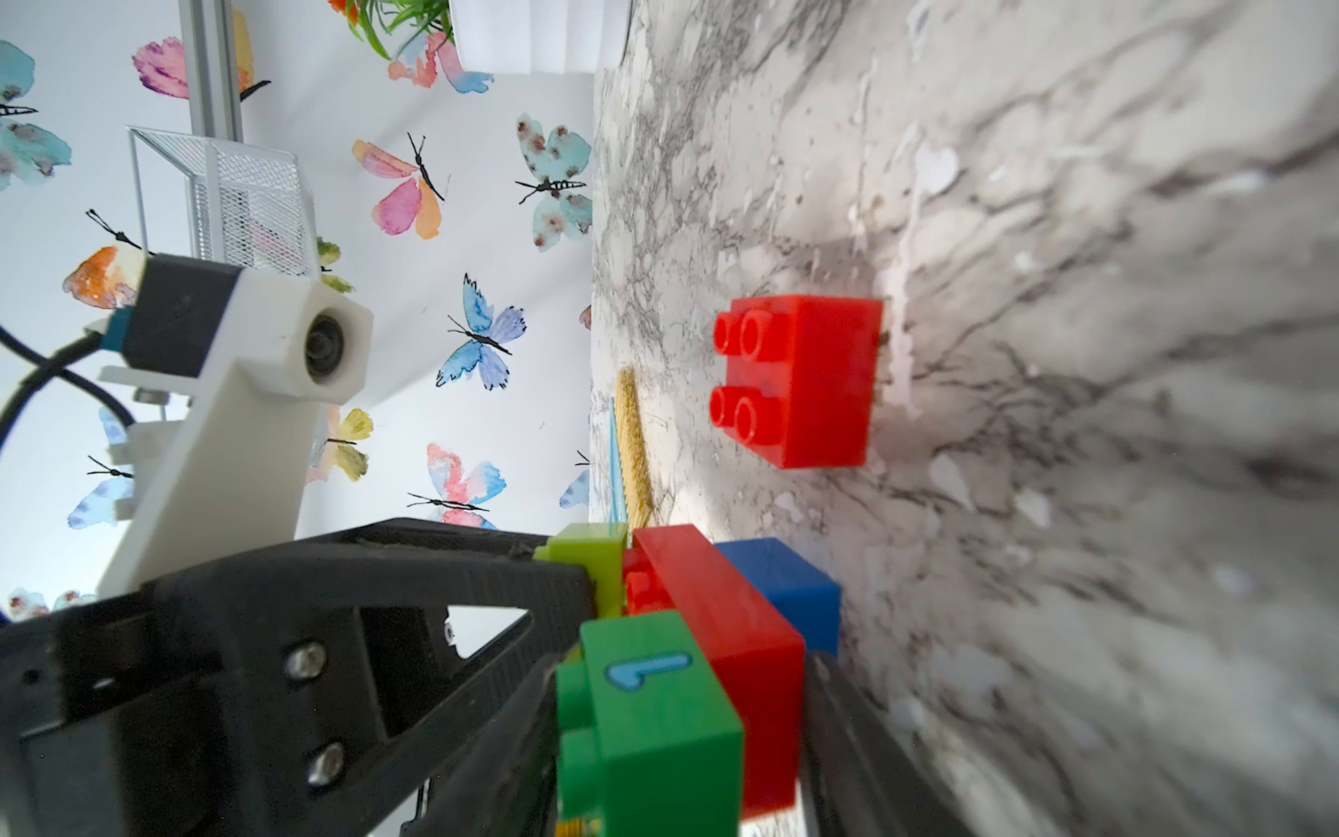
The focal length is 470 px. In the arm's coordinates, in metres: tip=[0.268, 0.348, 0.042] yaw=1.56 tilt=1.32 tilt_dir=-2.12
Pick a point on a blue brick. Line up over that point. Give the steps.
Blue brick: pixel (783, 577)
Going straight down, the gripper lands at: (675, 683)
Offset right in the image ≈ -0.004 m
Offset up in the image ≈ 0.017 m
Image right, in the arm's axes = (cos(yaw), sin(yaw)) = (cos(1.56), sin(1.56)) = (0.011, 1.000)
Image up, in the arm's axes = (-sin(yaw), cos(yaw)) = (-1.000, 0.011)
Move = offset right × image right + offset up × image up = -0.004 × (0.011, 1.000) + 0.017 × (-1.000, 0.011) = (-0.017, -0.004) m
Goal = tip + move = (0.268, 0.348) + (-0.017, -0.004) = (0.251, 0.344) m
Length of the move = √((-0.017)² + (-0.004)²) = 0.017 m
Lined up already (within 0.02 m)? 0.017 < 0.02, so yes
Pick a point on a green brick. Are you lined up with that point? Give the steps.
Green brick: pixel (648, 722)
Going straight down, the gripper lands at: (675, 683)
Offset right in the image ≈ 0.031 m (measured in the arm's xy plane; from this camera angle, the point appears left of the landing spot)
Offset up in the image ≈ 0.010 m (measured in the arm's xy plane; from this camera angle, the point appears below the landing spot)
Image right, in the arm's axes = (cos(yaw), sin(yaw)) = (cos(1.56), sin(1.56)) = (0.011, 1.000)
Image up, in the arm's axes = (-sin(yaw), cos(yaw)) = (-1.000, 0.011)
Move = offset right × image right + offset up × image up = 0.031 × (0.011, 1.000) + 0.010 × (-1.000, 0.011) = (-0.010, 0.031) m
Goal = tip + move = (0.268, 0.348) + (-0.010, 0.031) = (0.258, 0.379) m
Length of the move = √((-0.010)² + 0.031²) = 0.033 m
Lined up (within 0.02 m)? 0.033 ≥ 0.02, so no
